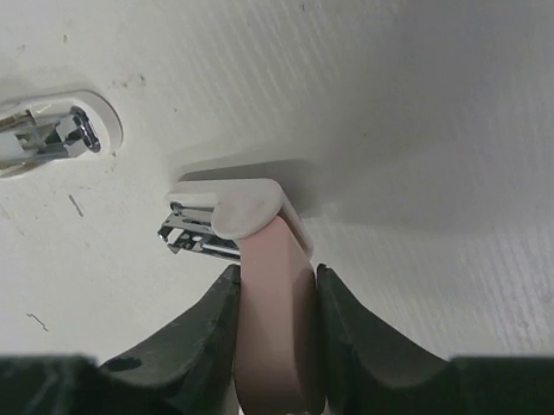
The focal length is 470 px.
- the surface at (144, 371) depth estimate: 6.8 cm
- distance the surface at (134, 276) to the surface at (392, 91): 17.1 cm
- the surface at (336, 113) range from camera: 14.3 cm
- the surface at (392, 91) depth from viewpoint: 13.2 cm
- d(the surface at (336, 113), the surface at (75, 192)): 14.4 cm
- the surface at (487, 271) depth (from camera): 14.9 cm
